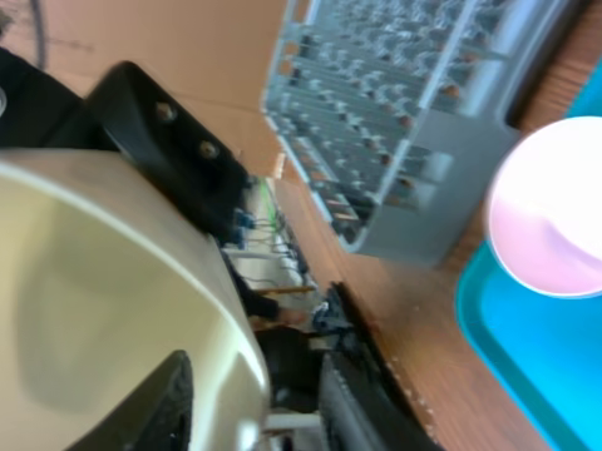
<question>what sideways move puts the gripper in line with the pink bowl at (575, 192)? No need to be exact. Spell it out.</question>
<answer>twenty-four centimetres right</answer>
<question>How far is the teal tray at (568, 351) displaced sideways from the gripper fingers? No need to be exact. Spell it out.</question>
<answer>twenty-three centimetres right</answer>
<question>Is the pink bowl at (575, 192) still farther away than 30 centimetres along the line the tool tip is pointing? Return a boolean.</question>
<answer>false</answer>
